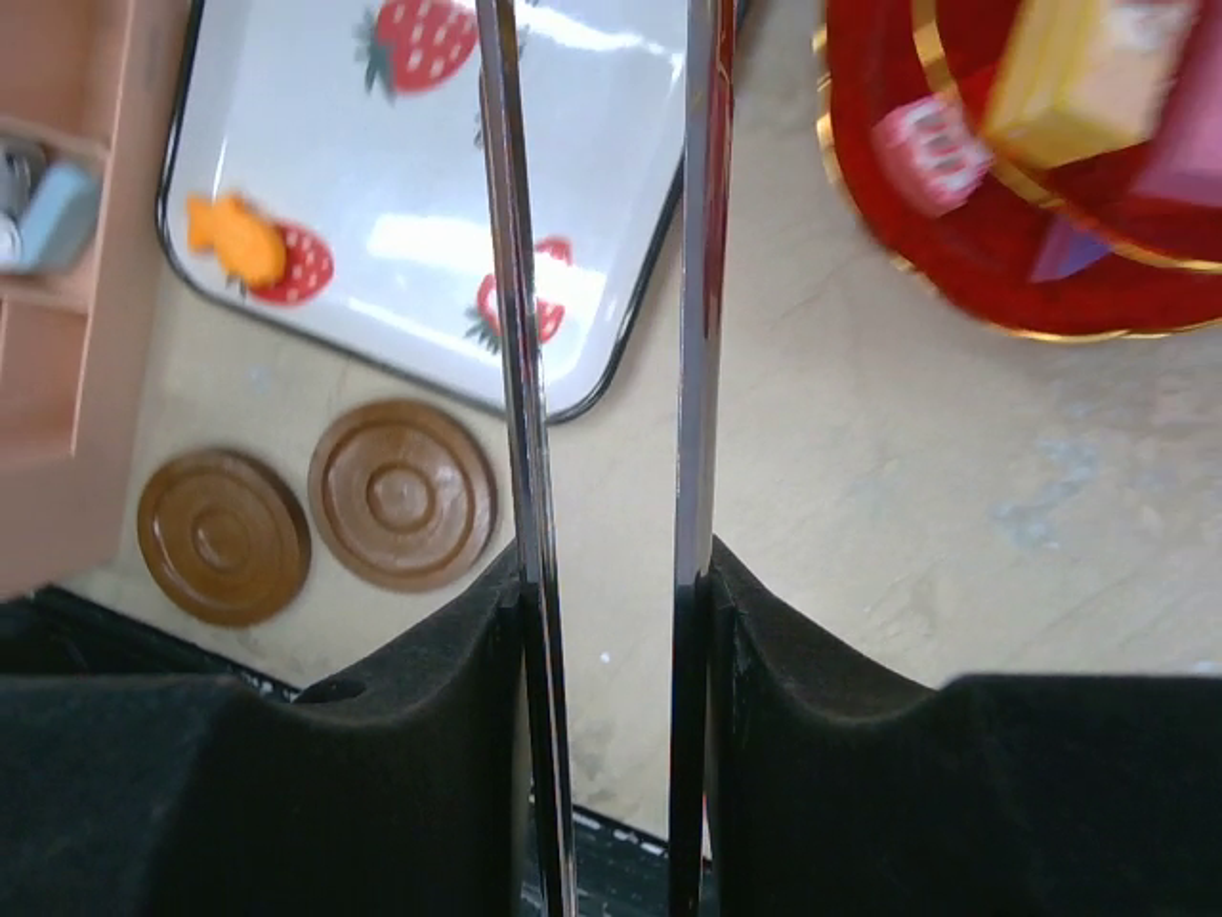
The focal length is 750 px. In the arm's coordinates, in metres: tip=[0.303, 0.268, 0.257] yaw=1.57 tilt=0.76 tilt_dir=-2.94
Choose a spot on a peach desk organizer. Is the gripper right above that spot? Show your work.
Peach desk organizer: at (86, 65)
Where the gripper would land: (710, 430)
Error right in the image: about -0.337 m
Error up in the image: about 0.194 m
Image right, in the arm's axes = (cos(yaw), sin(yaw)) = (cos(1.57), sin(1.57)) = (0.001, 1.000)
Image up, in the arm's axes = (-sin(yaw), cos(yaw)) = (-1.000, 0.001)
Move = error right * image right + error up * image up = -0.337 * (0.001, 1.000) + 0.194 * (-1.000, 0.001) = (-0.194, -0.337) m
New position = tip + move = (0.303, 0.268) + (-0.194, -0.337) = (0.109, -0.069) m
Distance to move = sqrt((-0.194)^2 + (-0.337)^2) = 0.389 m
Lined up (within 0.02 m)? 0.389 >= 0.02, so no
